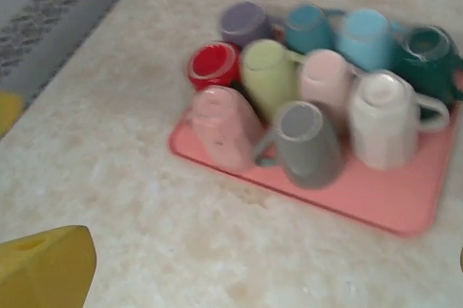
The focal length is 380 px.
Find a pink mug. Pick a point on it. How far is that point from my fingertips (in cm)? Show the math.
Where the fingertips would meet: at (279, 243), depth ≈ 9.3 cm
Pink mug: at (224, 122), depth ≈ 43.5 cm
Forward = object depth - fingertip depth = 43.5 - 9.3 = 34.2 cm
Right of the fingertips ≈ -6.1 cm
Down from the fingertips ≈ -1.2 cm
Distance = sqrt(forward^2 + right^2 + down^2) = sqrt(34.2^2 + (-6.1)^2 + (-1.2)^2) = 34.8 cm
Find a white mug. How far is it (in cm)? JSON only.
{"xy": [386, 124], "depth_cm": 39.4}
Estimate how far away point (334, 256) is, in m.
0.425
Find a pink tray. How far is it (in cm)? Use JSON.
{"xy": [392, 200], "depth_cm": 44.2}
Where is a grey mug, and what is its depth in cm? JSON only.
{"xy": [303, 136], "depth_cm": 40.2}
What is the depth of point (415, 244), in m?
0.410
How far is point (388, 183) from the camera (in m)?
0.456
